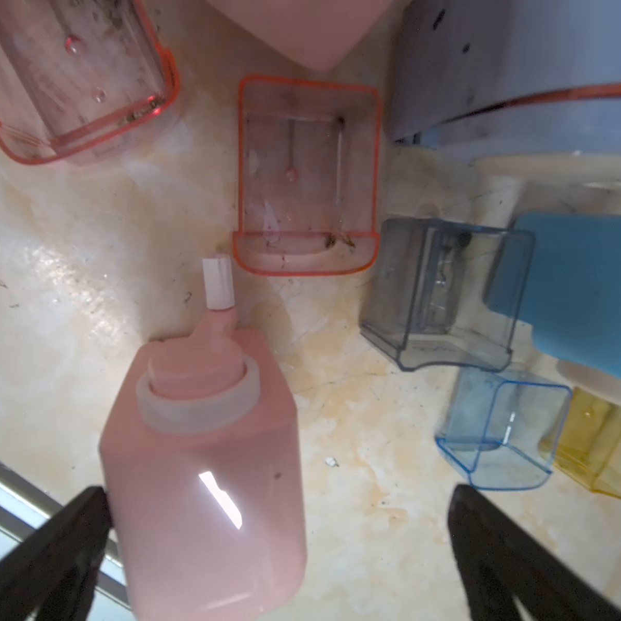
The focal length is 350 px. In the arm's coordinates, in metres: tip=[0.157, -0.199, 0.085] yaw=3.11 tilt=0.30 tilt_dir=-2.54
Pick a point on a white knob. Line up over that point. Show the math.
White knob: pixel (217, 266)
Going straight down, the gripper lands at: (275, 501)
Offset right in the image ≈ -0.008 m
Offset up in the image ≈ 0.050 m
Image right, in the arm's axes = (cos(yaw), sin(yaw)) = (cos(3.11), sin(3.11)) = (-1.000, 0.032)
Image up, in the arm's axes = (-sin(yaw), cos(yaw)) = (-0.032, -1.000)
Move = offset right * image right + offset up * image up = -0.008 * (-1.000, 0.032) + 0.050 * (-0.032, -1.000) = (0.006, -0.050) m
New position = tip + move = (0.157, -0.199) + (0.006, -0.050) = (0.163, -0.249) m
Length of the move = sqrt(0.006^2 + (-0.050)^2) = 0.050 m
Already lined up (within 0.02 m)? 0.050 >= 0.02, so no
